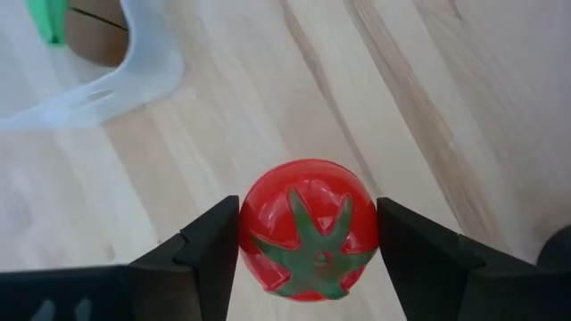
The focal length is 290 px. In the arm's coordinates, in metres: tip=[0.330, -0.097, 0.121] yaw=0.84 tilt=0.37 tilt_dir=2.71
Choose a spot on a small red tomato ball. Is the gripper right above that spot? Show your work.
Small red tomato ball: pixel (308, 228)
Going straight down, the gripper lands at: (314, 213)
Offset right in the image ≈ -0.002 m
Offset up in the image ≈ -0.002 m
Image right, in the arm's axes = (cos(yaw), sin(yaw)) = (cos(0.84), sin(0.84)) = (0.667, 0.745)
Image up, in the arm's axes = (-sin(yaw), cos(yaw)) = (-0.745, 0.667)
Move = offset right · image right + offset up · image up = -0.002 · (0.667, 0.745) + (-0.002) · (-0.745, 0.667) = (0.000, -0.003) m
Goal = tip + move = (0.330, -0.097) + (0.000, -0.003) = (0.330, -0.100) m
Length of the move = √(0.000² + (-0.003)²) = 0.003 m
Lined up (within 0.02 m)? 0.003 < 0.02, so yes
